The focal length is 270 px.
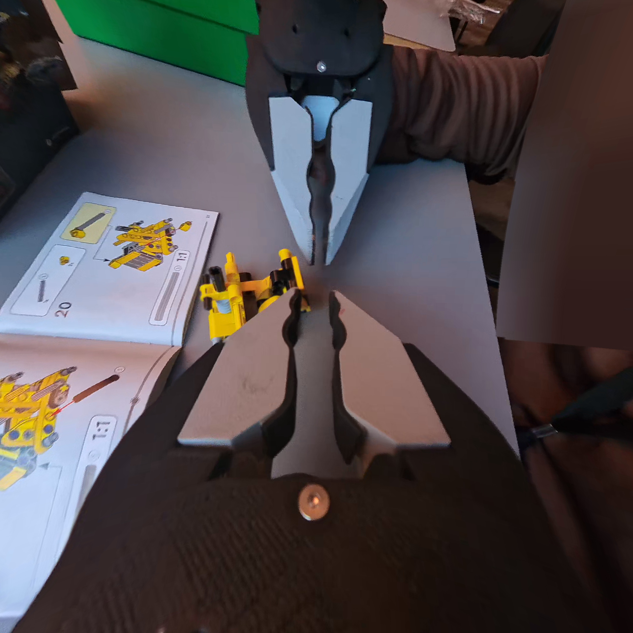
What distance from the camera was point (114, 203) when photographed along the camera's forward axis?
0.209m

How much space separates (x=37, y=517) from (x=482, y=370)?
26.0 centimetres

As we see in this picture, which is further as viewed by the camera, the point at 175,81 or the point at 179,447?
the point at 175,81

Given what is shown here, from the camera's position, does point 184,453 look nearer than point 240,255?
Yes

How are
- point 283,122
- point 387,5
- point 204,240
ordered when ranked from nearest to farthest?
1. point 283,122
2. point 204,240
3. point 387,5

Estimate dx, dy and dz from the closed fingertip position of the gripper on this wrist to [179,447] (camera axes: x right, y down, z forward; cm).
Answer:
(-3.2, 4.6, -8.9)

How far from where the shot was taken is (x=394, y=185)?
284mm

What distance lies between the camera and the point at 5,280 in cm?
16.9

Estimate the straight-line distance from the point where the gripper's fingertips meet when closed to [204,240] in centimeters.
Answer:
11.1

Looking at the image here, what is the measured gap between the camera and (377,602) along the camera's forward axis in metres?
0.039

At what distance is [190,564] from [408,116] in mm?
349

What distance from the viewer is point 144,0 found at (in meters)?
0.266

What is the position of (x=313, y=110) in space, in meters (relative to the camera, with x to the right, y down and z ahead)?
(-0.002, -0.141, 0.181)

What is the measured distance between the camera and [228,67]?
0.994 feet

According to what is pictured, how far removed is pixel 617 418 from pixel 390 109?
0.245m

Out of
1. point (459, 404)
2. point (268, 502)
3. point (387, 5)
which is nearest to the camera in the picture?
point (268, 502)

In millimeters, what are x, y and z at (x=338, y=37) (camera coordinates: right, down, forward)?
(13, -161, 153)

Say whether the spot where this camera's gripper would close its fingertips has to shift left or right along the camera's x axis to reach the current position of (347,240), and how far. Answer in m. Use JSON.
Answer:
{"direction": "right", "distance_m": 0.028}

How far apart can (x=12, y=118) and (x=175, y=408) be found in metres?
0.259

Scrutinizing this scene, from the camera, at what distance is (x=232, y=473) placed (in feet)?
0.189

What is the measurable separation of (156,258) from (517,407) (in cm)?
30.9

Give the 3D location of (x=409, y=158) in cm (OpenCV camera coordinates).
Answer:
(10.6, -18.1, 30.3)

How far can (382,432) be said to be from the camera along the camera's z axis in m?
0.066

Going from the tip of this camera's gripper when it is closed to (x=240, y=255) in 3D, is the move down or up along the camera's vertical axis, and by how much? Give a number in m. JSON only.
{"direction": "up", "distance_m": 0.033}

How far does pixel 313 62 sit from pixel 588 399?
27.7cm

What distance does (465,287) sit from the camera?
234mm

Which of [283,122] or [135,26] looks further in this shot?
[135,26]
